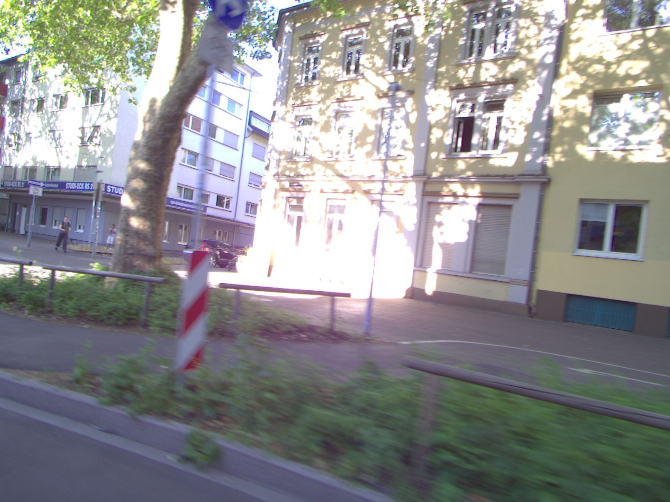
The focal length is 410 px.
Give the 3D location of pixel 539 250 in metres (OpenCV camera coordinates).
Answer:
(7.03, -0.02, 14.65)

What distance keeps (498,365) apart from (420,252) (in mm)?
9985

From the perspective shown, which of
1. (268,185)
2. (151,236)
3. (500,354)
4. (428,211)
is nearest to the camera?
(500,354)

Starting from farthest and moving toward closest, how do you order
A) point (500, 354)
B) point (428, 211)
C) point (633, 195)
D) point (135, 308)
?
point (428, 211) → point (633, 195) → point (500, 354) → point (135, 308)

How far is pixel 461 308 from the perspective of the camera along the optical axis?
15.2m

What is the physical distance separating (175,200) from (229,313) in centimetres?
2641

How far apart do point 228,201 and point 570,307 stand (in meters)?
31.5

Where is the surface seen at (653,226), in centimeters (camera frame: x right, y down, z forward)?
(960, -72, 1301)

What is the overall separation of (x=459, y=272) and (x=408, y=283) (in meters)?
2.01

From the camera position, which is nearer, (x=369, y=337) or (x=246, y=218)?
(x=369, y=337)

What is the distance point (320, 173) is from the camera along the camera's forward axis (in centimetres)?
1917

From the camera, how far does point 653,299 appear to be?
12.9 m

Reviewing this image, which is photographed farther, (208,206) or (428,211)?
(208,206)

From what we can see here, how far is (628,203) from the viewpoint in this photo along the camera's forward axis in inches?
535

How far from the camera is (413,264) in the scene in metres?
16.6

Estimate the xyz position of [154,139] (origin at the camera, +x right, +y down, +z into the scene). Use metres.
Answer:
(-3.74, -2.23, 8.43)

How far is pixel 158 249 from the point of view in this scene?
28.9 ft

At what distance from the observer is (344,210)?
69.1ft

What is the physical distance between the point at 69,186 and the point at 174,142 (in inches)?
926

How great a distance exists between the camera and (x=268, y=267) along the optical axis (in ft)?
65.2

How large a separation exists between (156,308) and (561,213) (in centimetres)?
1294

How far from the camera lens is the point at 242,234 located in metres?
39.3

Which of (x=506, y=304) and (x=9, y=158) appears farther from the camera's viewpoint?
(x=9, y=158)
